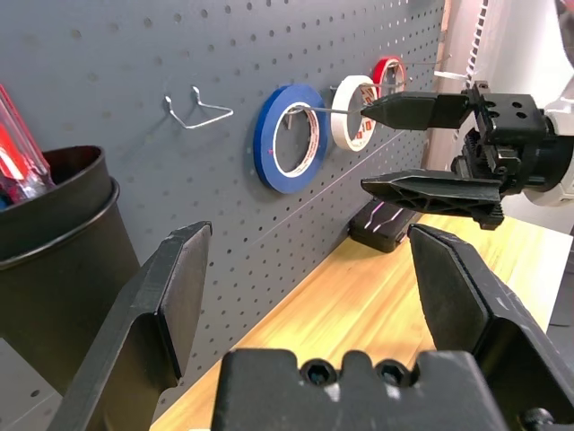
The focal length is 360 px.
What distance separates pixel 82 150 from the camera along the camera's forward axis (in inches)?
7.19

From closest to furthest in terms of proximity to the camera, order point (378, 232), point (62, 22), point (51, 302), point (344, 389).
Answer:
1. point (344, 389)
2. point (51, 302)
3. point (62, 22)
4. point (378, 232)

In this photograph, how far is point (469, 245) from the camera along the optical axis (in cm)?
10.1

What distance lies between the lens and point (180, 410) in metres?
0.37

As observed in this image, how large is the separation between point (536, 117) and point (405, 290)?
31.1cm

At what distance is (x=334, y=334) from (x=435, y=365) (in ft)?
1.29

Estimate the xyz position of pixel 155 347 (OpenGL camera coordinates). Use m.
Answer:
(-0.031, -0.031, -0.084)

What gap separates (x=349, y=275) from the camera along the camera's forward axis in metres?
0.51

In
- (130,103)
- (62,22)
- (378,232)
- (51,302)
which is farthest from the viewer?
(378,232)

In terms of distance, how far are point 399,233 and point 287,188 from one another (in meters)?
0.24

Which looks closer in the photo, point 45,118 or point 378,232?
point 45,118

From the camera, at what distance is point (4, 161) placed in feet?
0.54

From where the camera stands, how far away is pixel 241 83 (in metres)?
0.31

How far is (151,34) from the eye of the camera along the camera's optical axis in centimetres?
24.1

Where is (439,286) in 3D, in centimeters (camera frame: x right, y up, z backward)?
(4.5, -2.1, -10.3)

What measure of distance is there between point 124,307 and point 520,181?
235 millimetres

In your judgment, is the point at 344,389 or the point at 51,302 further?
the point at 51,302

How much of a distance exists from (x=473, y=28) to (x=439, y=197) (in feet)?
3.10

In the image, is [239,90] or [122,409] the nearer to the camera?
[122,409]

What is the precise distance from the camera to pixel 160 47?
248 millimetres

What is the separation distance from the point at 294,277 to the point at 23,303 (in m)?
0.37

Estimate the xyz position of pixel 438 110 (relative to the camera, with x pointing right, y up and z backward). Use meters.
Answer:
(0.111, 0.077, -0.255)

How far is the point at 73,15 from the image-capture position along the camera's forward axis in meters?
0.20
